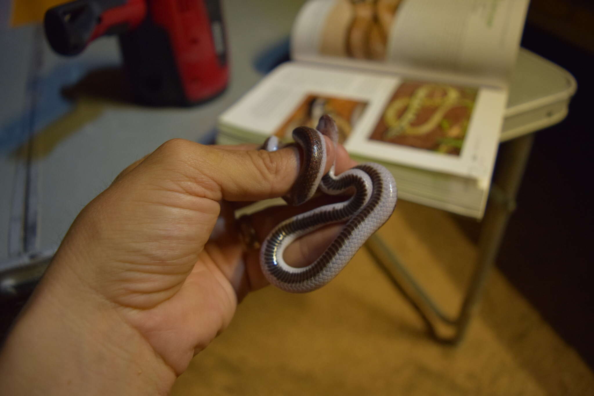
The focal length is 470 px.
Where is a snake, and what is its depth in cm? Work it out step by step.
Location: (349, 212)
Edge pixels: (295, 291), (336, 127)
Apparent size = sqrt((336 - 295)^2 + (291 - 127)^2) = 169 px
Actual size: about 6.5 cm
Depth = focal length * actual size / apparent size = 470 * 6.5 / 169 = 18.1 cm
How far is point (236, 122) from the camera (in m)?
0.231
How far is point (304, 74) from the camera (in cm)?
26.9
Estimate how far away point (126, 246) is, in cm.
14.8
